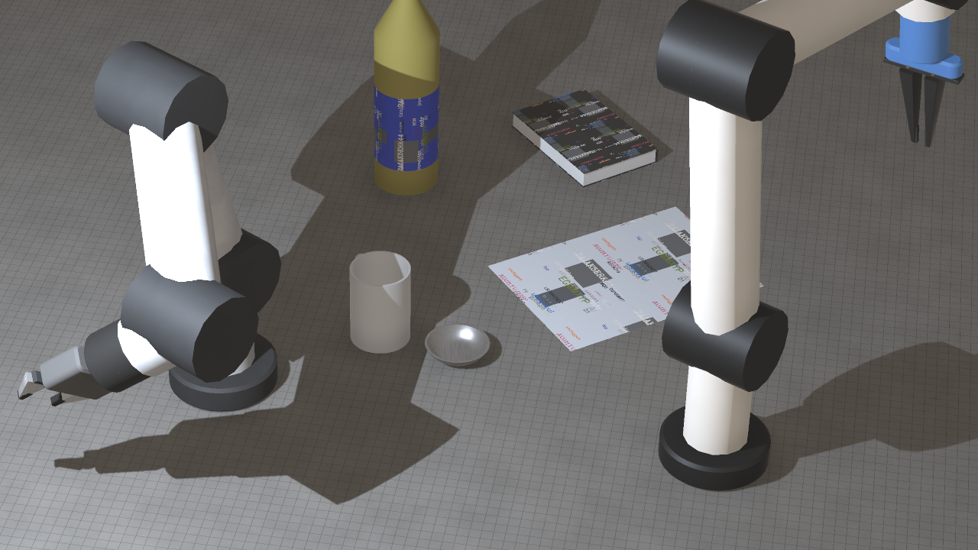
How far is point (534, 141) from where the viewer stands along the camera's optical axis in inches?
143.22

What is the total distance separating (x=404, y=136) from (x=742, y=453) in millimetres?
717

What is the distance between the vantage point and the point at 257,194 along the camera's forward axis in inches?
138.69

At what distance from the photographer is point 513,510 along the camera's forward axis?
9.850 feet

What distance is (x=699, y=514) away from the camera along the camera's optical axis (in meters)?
3.00

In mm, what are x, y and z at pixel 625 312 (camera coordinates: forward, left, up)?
(3323, -176, -48)

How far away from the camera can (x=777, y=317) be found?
116.07 inches

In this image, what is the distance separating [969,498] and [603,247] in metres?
0.65

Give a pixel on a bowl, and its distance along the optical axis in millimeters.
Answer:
(457, 344), 3253 millimeters

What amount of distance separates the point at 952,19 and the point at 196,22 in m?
1.16

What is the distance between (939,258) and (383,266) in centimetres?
75.7

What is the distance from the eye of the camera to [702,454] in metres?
3.04

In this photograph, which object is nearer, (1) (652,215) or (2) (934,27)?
(2) (934,27)

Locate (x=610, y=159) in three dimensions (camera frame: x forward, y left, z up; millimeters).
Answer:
(3572, -168, 160)

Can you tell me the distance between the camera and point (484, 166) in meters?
3.59

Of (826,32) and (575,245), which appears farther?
(575,245)

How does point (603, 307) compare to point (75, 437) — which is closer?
point (75, 437)

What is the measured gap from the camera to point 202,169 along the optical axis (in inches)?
112.05
